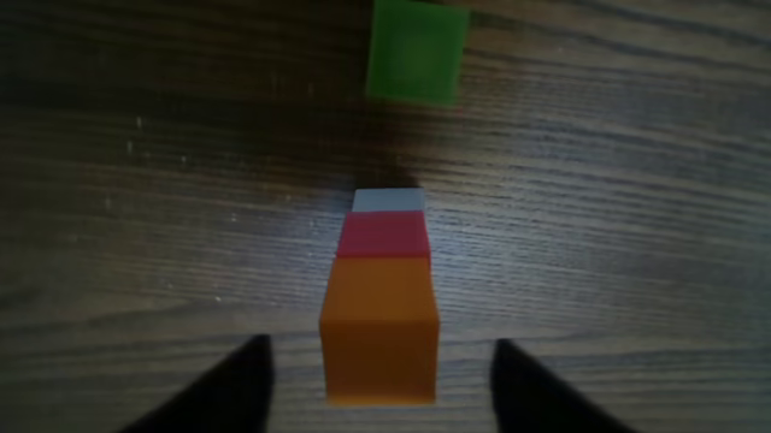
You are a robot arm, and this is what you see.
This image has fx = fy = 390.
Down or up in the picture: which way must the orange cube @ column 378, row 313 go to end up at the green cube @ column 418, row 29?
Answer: Up.
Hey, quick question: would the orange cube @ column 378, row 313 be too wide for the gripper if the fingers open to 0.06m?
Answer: No.
